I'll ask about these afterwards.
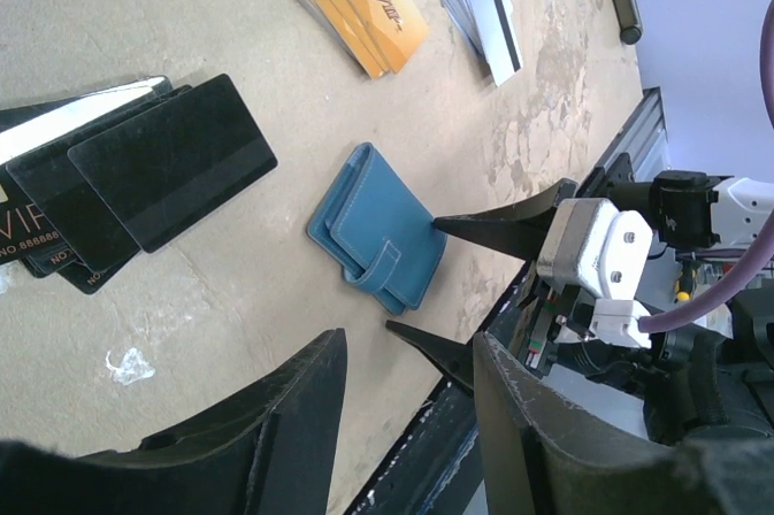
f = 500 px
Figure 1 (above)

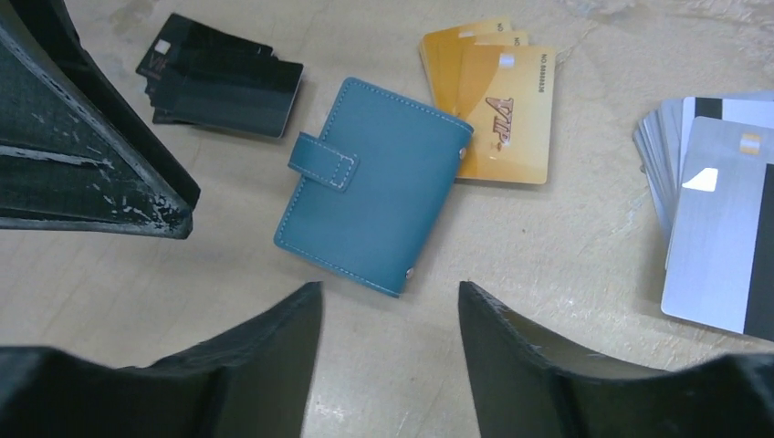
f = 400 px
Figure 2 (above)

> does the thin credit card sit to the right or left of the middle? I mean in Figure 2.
Right.
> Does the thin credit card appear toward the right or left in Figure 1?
Left.
